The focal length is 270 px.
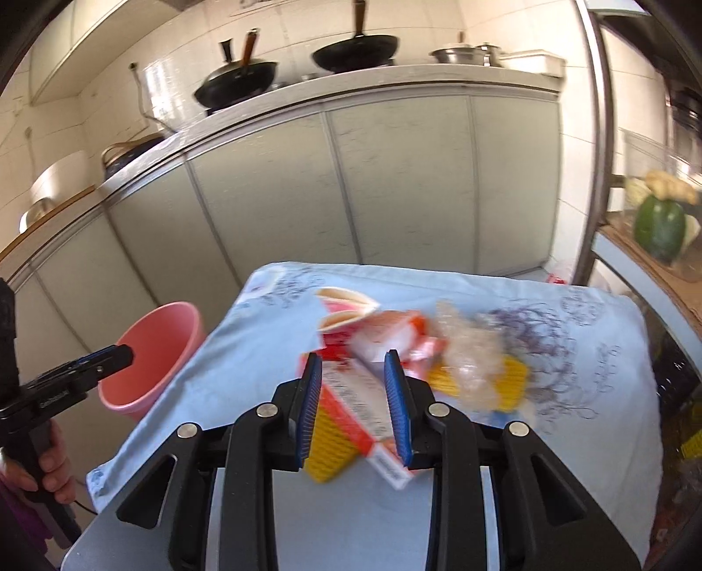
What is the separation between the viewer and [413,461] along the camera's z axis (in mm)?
65

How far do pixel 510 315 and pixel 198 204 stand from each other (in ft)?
2.581

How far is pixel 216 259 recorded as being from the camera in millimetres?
776

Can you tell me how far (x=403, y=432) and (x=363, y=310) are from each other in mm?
132

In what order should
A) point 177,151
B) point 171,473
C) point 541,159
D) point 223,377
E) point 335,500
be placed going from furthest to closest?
point 541,159 → point 177,151 → point 223,377 → point 335,500 → point 171,473

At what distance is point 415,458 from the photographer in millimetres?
64

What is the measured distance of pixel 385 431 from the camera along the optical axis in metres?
0.163

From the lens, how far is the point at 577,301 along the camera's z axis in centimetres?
21.6

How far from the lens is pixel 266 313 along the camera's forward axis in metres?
0.331

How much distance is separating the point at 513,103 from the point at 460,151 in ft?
0.839

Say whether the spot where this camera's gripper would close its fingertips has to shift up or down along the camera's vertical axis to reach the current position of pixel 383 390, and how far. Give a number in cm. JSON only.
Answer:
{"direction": "down", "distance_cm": 4.2}

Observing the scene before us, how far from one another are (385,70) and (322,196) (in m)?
0.385

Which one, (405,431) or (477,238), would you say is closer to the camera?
(405,431)

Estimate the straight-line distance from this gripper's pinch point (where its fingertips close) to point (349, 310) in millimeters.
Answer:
79

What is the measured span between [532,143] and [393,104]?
18.74 inches

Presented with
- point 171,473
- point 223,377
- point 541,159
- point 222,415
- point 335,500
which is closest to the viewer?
point 171,473

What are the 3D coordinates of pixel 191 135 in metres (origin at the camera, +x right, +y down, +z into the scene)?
(-0.420, -0.404, 0.534)

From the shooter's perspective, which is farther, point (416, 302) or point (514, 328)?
point (416, 302)

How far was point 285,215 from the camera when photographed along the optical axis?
72.6 centimetres

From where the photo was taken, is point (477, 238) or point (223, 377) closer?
point (223, 377)

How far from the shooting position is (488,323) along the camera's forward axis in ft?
0.802

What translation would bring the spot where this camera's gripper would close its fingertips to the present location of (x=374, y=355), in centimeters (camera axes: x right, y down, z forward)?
(1.7, 1.6, 8.1)

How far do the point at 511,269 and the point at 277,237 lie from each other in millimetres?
865

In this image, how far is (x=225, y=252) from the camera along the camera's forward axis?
2.512 ft

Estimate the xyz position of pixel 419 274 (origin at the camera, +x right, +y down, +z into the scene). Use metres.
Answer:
(0.082, -0.018, 0.318)

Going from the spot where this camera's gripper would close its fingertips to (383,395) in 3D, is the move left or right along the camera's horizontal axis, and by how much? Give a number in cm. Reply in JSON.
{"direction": "right", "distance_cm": 2.3}

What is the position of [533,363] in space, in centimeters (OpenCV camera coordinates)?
(16.7, 6.8, 20.1)
